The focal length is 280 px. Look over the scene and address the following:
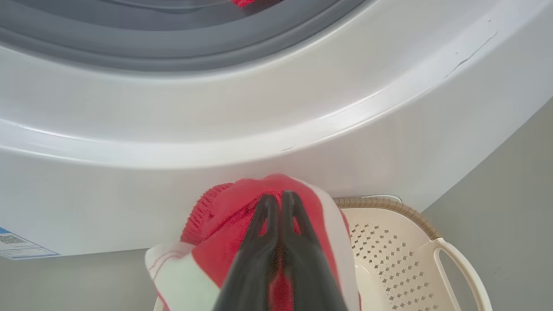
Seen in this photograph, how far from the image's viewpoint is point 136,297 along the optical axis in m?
0.375

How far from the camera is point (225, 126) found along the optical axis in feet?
0.795

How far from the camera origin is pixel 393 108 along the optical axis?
22.3 centimetres

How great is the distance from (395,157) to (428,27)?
0.449 ft

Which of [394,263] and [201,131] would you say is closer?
[201,131]

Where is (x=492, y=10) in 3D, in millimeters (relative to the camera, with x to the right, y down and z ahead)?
(138, -93, 172)

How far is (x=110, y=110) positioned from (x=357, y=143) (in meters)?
0.210

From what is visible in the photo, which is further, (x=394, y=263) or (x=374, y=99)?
(x=394, y=263)

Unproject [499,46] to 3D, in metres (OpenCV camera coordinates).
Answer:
(0.154, -0.076, 0.185)

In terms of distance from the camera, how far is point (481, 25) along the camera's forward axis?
178 millimetres

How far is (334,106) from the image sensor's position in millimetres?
235

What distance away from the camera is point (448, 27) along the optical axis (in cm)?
18.6

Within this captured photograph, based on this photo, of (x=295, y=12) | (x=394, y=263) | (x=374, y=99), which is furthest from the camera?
(x=394, y=263)

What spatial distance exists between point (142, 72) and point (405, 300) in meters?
0.354

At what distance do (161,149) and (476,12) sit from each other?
25.8 centimetres

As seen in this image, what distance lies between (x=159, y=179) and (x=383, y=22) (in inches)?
8.98

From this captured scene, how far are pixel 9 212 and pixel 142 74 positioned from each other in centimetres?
23.9

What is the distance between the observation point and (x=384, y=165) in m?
0.299

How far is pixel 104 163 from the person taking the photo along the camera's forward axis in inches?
9.19

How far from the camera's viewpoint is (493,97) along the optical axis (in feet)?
0.754

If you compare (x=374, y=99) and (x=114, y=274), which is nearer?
(x=374, y=99)

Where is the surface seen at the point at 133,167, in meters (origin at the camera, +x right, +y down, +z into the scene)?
(-0.125, 0.011, 0.242)

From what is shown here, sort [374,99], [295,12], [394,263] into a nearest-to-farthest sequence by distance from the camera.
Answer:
[295,12] < [374,99] < [394,263]
